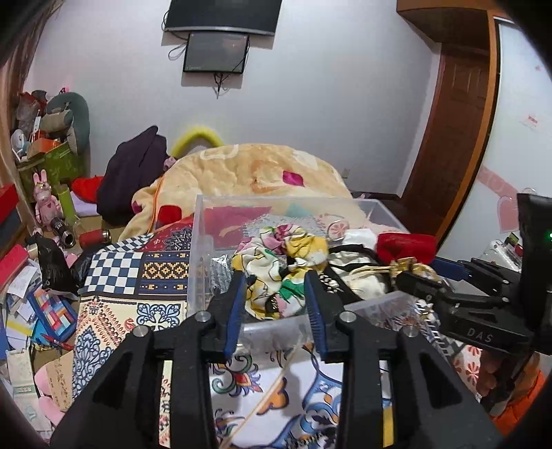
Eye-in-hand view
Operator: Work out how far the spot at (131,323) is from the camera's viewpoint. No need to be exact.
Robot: 7in
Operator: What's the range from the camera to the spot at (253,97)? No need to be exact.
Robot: 51in
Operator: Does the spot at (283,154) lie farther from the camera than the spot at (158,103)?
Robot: No
